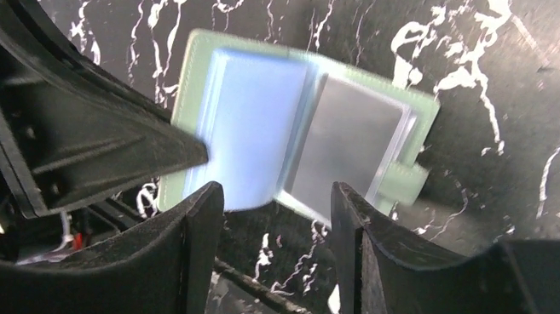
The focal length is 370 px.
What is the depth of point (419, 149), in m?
0.22
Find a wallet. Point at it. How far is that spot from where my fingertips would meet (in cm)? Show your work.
Where the fingertips would meet: pixel (274, 190), depth ≈ 14.9 cm
Wallet: pixel (304, 123), depth ≈ 21.9 cm
Forward = object depth - fingertip depth = 21.9 - 14.9 = 7.0 cm
Right of the fingertips ≈ 1.4 cm
Down from the fingertips ≈ -3.1 cm
Straight-line distance = sqrt(forward^2 + right^2 + down^2) = sqrt(7.0^2 + 1.4^2 + (-3.1)^2) = 7.8 cm
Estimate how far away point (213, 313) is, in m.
0.33
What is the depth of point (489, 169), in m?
0.21
